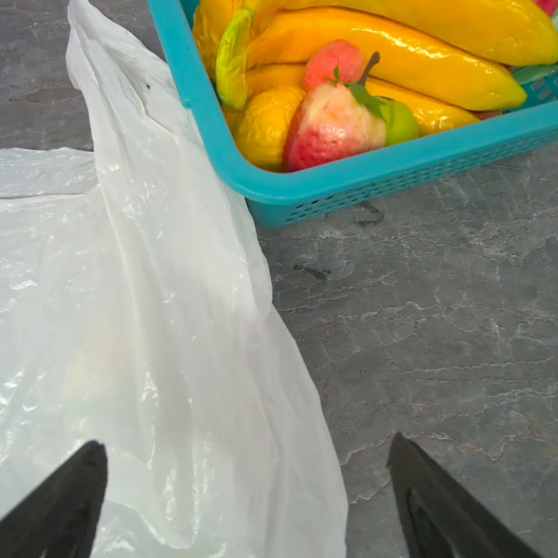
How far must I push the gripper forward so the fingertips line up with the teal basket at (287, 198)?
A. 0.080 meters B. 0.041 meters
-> A.
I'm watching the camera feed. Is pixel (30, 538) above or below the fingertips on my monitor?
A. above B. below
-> B.
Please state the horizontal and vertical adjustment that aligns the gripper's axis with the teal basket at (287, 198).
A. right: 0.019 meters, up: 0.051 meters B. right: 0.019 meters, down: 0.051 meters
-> A.
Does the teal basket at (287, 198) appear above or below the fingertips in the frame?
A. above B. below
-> A.
